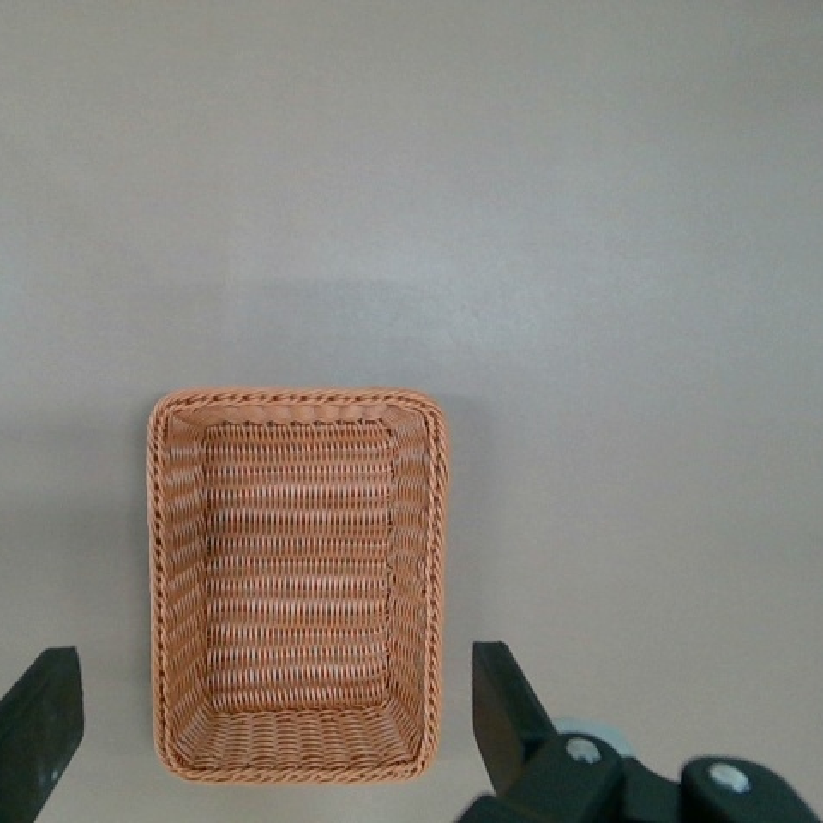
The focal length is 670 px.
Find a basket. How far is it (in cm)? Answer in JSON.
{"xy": [300, 498], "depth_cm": 59.6}
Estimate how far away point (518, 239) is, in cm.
57.9
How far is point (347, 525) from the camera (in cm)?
59.8
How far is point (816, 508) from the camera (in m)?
0.60
